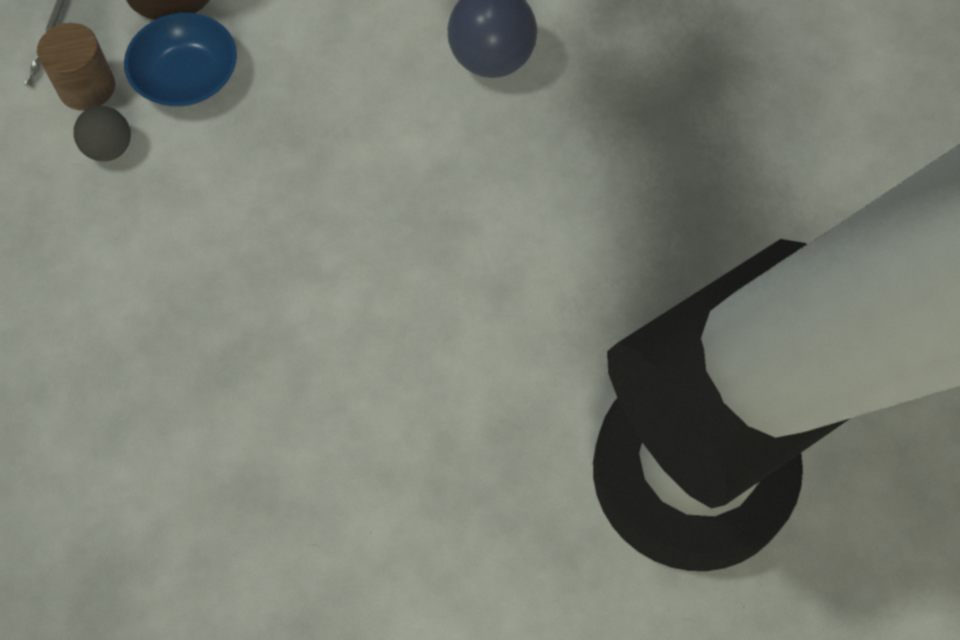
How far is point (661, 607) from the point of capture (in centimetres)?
77.0

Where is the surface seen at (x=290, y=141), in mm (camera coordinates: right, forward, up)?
(-140, 910, 132)

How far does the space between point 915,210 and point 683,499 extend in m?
0.376

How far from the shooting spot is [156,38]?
0.933m

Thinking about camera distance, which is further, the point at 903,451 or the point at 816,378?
the point at 903,451

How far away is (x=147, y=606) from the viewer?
77.0cm

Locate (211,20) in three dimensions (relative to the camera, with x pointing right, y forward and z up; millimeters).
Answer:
(-203, 929, 226)

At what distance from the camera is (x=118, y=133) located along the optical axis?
87.6 cm

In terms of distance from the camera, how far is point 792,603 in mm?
771

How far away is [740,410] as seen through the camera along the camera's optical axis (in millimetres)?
579

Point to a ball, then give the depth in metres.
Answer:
[492,35], 0.878 metres

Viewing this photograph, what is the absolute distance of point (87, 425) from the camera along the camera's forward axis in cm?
81.9

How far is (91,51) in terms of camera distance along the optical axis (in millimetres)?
882

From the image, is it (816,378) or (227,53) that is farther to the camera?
(227,53)

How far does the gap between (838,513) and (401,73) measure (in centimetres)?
44.9

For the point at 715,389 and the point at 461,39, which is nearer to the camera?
the point at 715,389

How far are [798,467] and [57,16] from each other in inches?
25.30

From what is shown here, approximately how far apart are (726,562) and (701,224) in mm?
250
